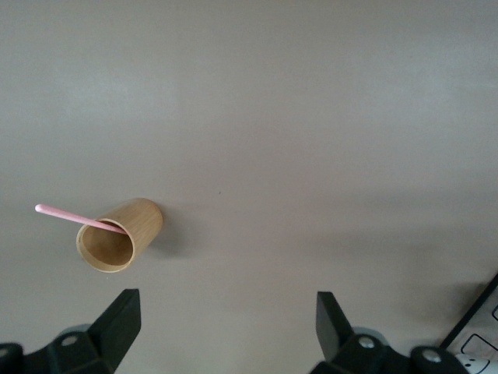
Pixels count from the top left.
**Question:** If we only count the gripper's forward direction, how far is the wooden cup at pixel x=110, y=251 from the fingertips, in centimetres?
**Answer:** 28.8 centimeters

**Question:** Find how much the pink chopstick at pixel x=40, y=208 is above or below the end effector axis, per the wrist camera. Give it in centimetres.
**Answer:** 2.0 centimeters up

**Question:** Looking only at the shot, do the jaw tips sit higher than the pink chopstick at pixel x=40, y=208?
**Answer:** no

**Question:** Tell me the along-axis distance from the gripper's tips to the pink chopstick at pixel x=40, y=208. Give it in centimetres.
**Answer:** 16.0 centimeters

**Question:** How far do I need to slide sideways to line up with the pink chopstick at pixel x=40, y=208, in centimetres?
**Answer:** 21.2 centimeters to the left

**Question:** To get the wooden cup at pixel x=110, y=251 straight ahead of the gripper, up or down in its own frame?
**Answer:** down

